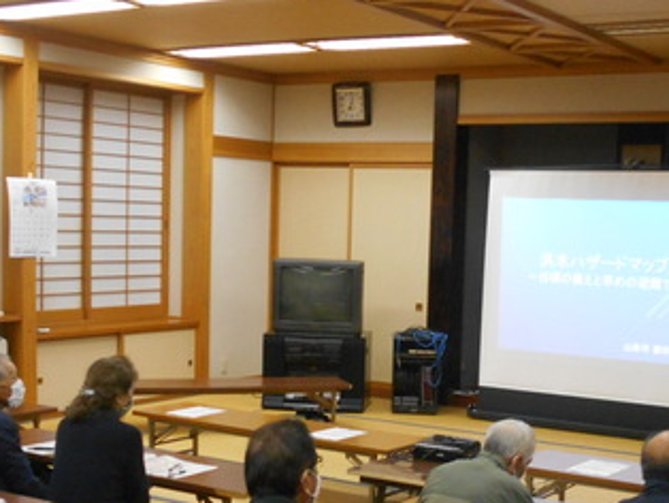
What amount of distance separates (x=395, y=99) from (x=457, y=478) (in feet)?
20.5

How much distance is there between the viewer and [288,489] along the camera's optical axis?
8.77ft

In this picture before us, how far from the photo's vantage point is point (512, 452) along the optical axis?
12.3 ft

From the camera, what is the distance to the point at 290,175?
33.5 feet

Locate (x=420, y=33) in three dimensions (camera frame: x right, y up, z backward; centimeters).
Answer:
(60, 148, -729)

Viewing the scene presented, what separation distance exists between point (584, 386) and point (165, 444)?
10.3 feet

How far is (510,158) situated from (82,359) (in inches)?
158

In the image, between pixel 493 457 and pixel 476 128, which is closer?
pixel 493 457

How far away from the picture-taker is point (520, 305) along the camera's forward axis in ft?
27.1

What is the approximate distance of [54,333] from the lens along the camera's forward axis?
27.4ft

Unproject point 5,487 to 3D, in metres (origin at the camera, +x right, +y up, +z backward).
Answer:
(-1.42, -1.03, -4.71)

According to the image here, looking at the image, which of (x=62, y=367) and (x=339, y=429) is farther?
(x=62, y=367)

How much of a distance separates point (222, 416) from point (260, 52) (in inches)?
134

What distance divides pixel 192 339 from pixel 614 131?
410 cm

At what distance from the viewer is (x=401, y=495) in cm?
612

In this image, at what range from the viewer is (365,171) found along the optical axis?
9.68 m

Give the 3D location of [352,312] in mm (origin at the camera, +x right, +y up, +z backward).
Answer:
(160, -522, -9049)

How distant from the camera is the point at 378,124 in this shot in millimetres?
9570

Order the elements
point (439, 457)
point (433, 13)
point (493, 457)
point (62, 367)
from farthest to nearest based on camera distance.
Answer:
point (62, 367) > point (433, 13) > point (439, 457) > point (493, 457)

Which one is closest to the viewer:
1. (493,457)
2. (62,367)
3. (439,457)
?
(493,457)

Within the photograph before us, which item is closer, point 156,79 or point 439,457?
point 439,457

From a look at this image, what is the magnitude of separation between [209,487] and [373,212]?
5.18 metres

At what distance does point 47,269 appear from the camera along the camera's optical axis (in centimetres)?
858
